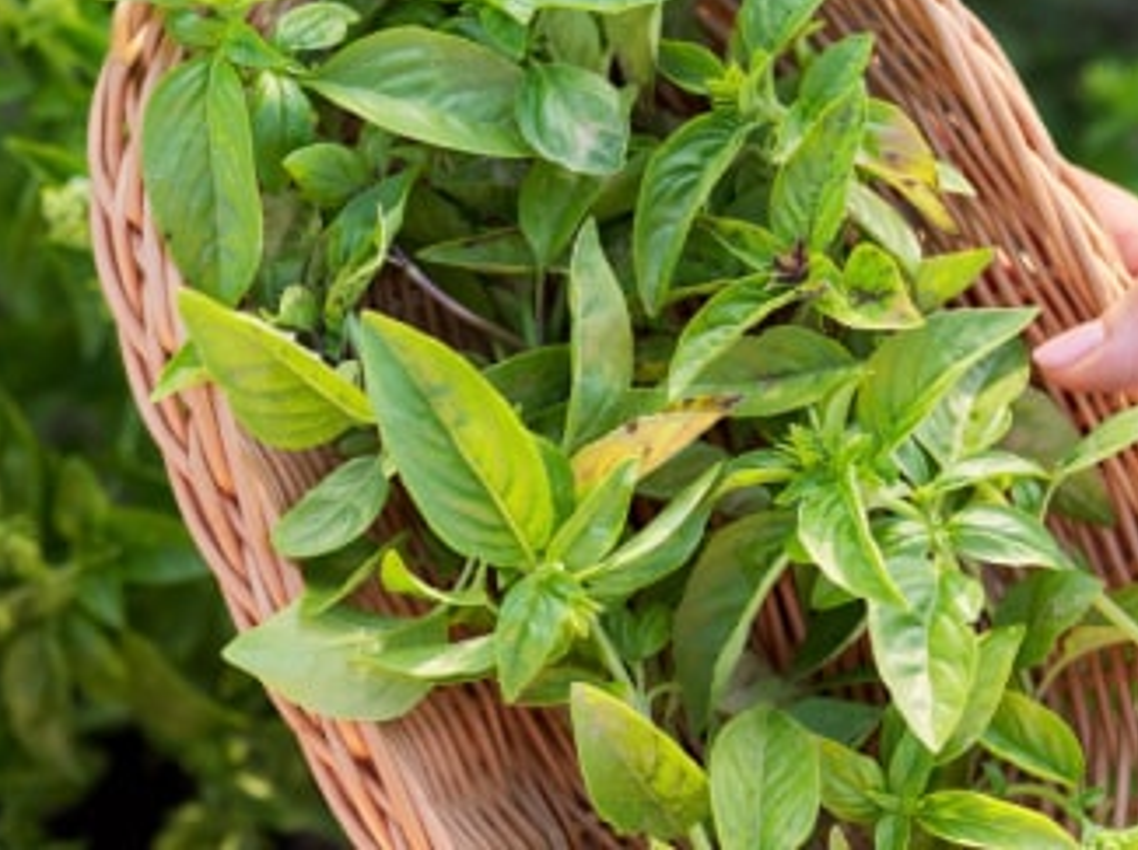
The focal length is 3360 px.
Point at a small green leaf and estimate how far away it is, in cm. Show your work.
Location: (456, 445)
Edges: (369, 313), (533, 561)
Span in the image = √((533 − 369)² + (561 − 313)²) = 297 px
Real span ≈ 6.0 cm
Depth = focal length × real span / span in the image = 3360 × 6.0 / 297 = 67.9 cm
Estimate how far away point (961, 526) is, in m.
0.706
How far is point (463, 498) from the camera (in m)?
0.683
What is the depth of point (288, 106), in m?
0.720
